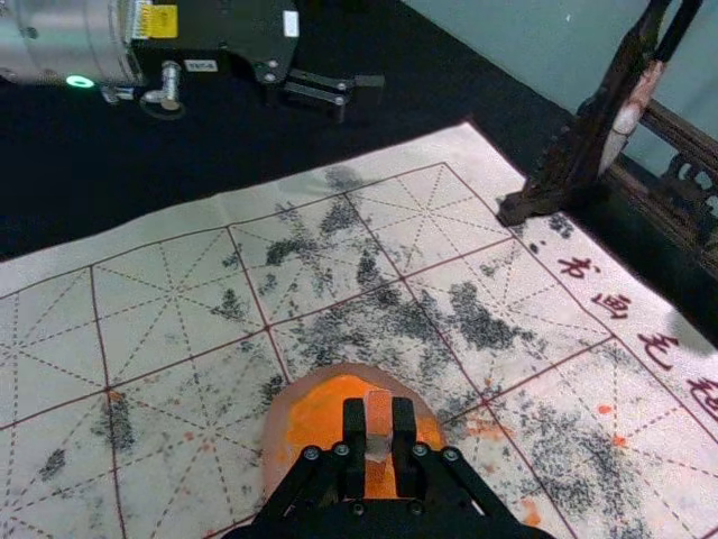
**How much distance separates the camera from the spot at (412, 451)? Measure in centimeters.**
13.9cm

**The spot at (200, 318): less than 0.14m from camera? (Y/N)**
N

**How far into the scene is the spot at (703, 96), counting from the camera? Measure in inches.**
13.2in

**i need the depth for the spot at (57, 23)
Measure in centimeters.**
23.7cm

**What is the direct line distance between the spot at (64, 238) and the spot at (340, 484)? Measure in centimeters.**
30.3cm

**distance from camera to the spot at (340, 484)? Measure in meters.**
0.130m

